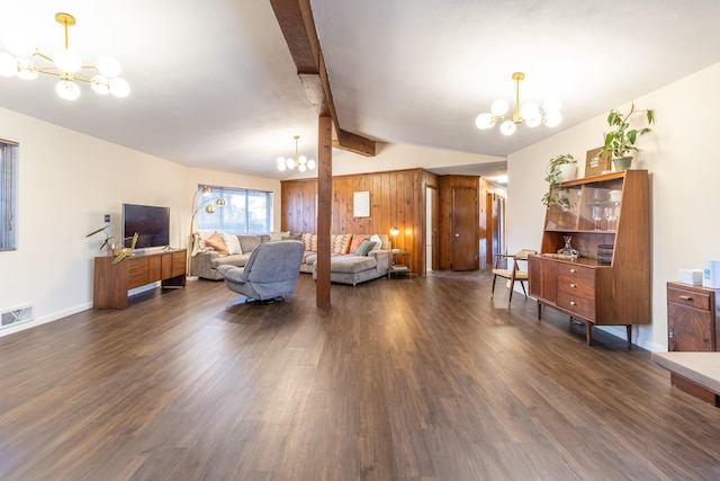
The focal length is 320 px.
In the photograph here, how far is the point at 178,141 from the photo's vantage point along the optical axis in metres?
5.45

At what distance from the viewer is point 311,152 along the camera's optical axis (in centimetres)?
774

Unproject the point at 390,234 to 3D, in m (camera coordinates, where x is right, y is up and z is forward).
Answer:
(0.76, 0.14, 7.85)

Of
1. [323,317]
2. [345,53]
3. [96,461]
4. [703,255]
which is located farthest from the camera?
[323,317]

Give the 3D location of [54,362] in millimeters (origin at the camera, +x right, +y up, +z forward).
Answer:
(-2556, -1017, 2672)

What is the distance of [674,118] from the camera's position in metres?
2.77

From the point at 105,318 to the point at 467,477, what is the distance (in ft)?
14.6

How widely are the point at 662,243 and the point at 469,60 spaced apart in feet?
7.96

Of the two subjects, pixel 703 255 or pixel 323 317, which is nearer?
pixel 703 255

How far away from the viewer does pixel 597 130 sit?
143 inches

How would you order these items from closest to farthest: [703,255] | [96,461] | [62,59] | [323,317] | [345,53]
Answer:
[96,461]
[62,59]
[703,255]
[345,53]
[323,317]

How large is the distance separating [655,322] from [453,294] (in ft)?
9.06

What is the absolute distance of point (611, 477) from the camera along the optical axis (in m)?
1.46

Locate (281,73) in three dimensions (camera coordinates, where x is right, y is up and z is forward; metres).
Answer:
(-0.97, 2.06, 3.95)

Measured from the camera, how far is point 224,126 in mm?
5219

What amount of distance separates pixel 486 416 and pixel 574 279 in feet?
6.82

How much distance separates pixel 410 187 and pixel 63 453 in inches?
275

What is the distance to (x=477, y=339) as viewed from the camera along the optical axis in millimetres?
3279

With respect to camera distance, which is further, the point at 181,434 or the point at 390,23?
the point at 390,23

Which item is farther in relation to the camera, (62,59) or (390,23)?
(390,23)

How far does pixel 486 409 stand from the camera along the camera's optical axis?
2010 millimetres

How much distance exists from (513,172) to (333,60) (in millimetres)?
3805

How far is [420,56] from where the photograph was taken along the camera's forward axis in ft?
9.96
